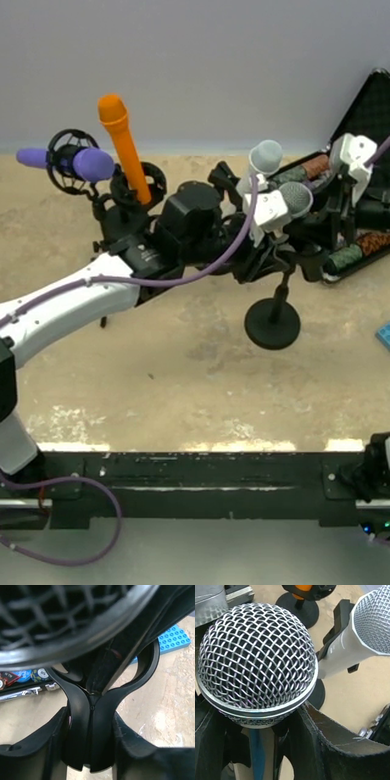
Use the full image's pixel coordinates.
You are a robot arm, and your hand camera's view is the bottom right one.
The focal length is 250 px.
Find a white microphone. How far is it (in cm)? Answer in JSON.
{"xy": [385, 618], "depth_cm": 15.8}
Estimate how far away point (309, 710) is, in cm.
10.7
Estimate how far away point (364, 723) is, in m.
0.501
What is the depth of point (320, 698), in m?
0.503
